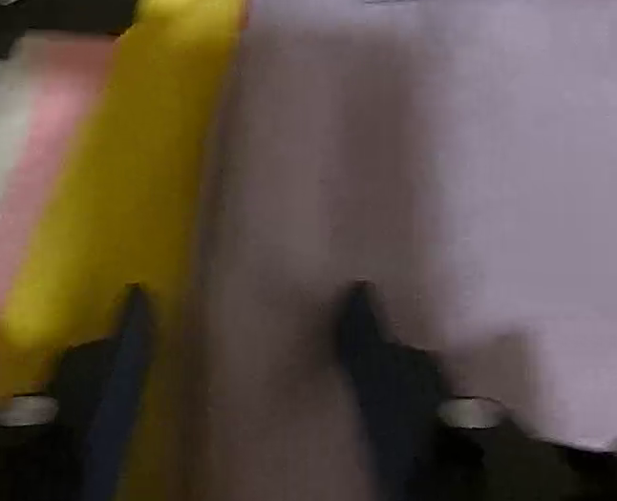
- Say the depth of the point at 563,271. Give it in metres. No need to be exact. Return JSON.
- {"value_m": 0.13}
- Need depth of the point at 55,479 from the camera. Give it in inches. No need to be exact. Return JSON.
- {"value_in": 3}
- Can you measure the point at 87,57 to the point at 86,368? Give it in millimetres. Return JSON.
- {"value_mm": 117}
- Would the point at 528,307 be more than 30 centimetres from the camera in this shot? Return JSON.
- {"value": false}
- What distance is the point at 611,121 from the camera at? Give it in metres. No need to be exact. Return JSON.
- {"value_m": 0.14}
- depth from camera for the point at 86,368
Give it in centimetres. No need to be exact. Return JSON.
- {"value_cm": 9}
